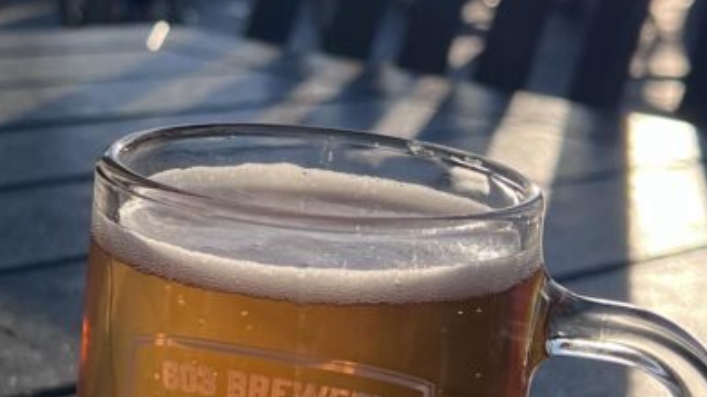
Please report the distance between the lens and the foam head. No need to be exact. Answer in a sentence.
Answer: Its depth is about 18 in.
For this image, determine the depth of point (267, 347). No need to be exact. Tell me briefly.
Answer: Roughly 18 in.
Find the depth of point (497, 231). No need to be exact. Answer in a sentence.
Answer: Its depth is about 19 in.
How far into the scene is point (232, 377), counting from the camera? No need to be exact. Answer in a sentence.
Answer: The camera is 18 in from point (232, 377).
